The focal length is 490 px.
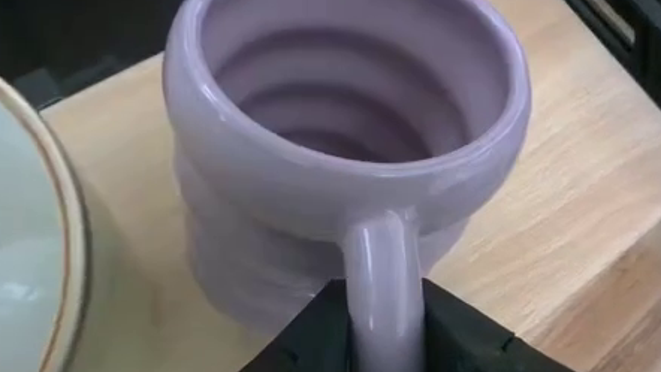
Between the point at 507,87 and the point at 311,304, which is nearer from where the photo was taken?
the point at 311,304

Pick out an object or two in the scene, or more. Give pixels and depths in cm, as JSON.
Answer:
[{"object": "shelf board", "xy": [564, 241], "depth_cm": 22.4}]

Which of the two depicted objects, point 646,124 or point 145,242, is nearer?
point 145,242

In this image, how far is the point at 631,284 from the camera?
0.39 metres

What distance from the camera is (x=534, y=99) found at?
25.0 cm

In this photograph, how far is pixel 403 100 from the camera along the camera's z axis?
164 mm

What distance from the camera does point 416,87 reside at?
158mm

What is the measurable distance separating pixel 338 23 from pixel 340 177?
0.08 metres

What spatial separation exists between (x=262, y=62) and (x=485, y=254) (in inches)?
5.10

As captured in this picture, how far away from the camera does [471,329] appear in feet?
0.25

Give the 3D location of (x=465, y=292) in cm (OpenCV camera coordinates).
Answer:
(5.9, 4.6, 20.9)

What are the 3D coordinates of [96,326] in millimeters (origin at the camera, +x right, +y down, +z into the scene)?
(-90, 54, 182)

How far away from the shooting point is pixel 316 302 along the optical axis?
3.56 inches

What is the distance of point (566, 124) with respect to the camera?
0.25 m

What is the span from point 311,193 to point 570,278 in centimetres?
17.5

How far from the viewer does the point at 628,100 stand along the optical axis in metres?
0.26

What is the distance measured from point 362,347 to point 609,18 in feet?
1.56

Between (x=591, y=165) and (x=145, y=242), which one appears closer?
(x=145, y=242)
